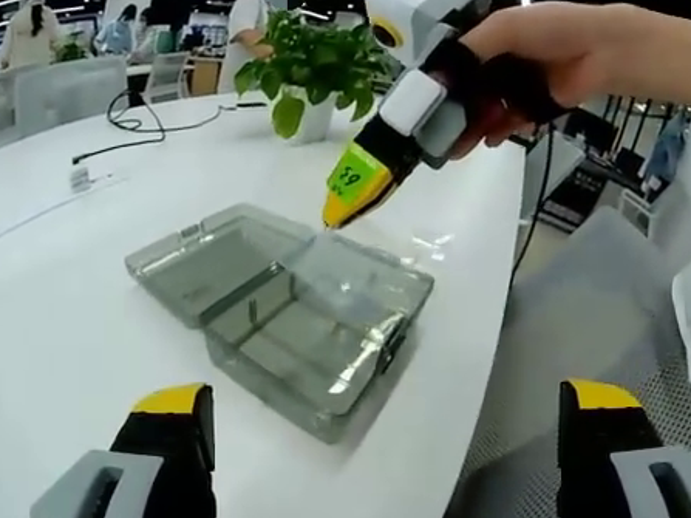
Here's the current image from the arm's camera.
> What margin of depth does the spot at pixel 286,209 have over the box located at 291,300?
approx. 14.6 centimeters
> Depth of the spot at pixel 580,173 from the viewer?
approx. 222.3 centimeters
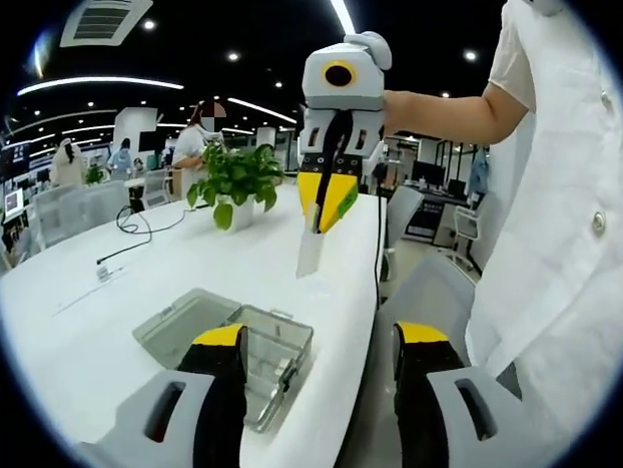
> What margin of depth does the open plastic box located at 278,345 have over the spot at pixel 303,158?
approx. 10.8 centimeters
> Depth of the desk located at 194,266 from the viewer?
approx. 47.5 centimeters
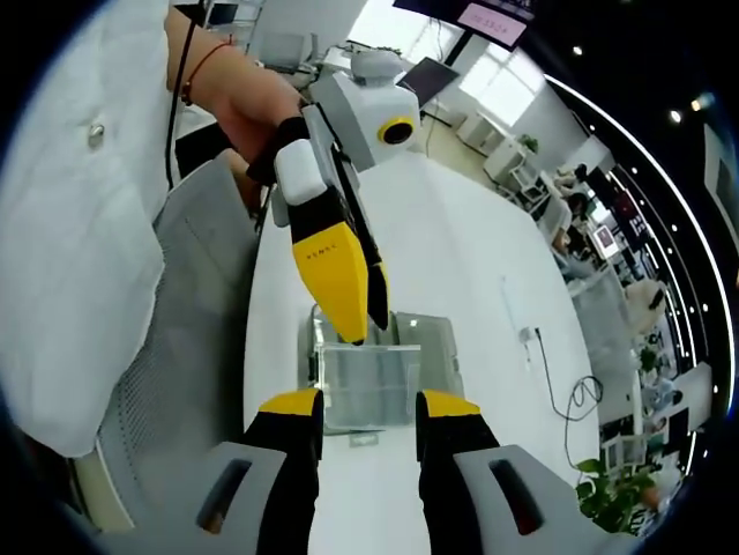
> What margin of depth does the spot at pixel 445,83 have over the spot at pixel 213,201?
approx. 35.5 centimeters
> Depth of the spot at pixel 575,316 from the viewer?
approx. 78.9 centimeters
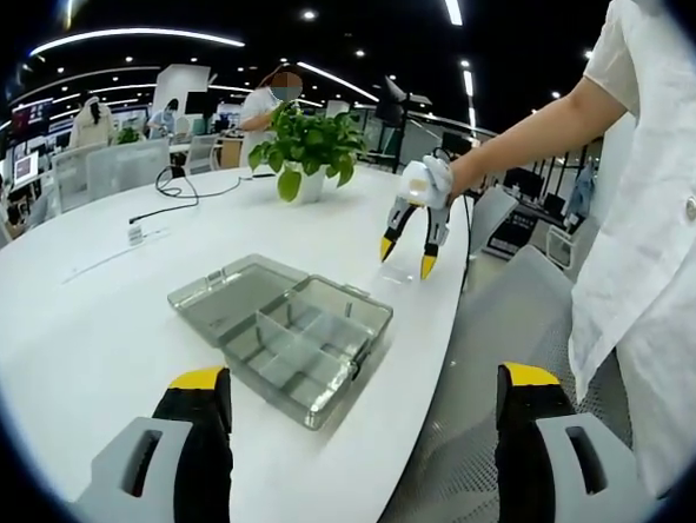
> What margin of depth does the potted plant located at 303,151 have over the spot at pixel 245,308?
approx. 37.0 centimeters
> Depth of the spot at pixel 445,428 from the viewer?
approx. 19.6 centimeters
